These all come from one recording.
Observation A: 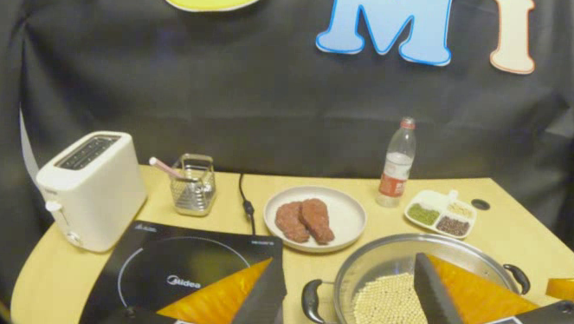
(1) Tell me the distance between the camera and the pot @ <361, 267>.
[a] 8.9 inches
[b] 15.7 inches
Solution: [b]
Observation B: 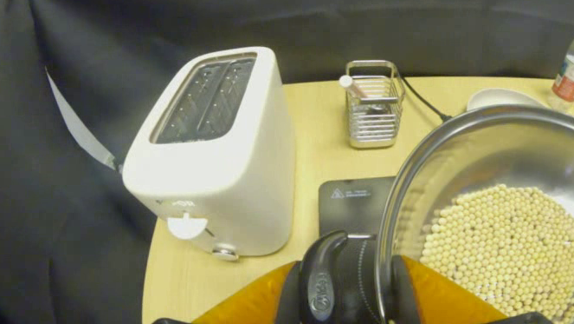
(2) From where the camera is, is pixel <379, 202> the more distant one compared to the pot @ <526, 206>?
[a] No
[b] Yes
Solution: [b]
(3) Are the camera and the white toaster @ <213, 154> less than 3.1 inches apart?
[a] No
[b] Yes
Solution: [a]
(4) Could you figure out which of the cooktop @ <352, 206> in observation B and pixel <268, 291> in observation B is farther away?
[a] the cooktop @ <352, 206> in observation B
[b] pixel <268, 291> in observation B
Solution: [a]
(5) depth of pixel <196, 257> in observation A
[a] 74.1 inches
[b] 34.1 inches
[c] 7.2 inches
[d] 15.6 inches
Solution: [d]
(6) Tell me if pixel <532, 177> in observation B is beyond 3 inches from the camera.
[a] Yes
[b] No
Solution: [a]
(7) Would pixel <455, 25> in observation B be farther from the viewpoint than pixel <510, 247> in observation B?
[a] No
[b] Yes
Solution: [b]
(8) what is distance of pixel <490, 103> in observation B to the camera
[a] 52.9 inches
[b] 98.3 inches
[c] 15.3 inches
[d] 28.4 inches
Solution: [c]
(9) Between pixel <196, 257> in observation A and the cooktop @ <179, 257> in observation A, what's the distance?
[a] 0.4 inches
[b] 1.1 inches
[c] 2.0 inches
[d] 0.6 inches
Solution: [b]
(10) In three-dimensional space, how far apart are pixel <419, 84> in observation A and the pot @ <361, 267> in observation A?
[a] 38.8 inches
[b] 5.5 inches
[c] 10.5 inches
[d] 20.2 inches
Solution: [d]
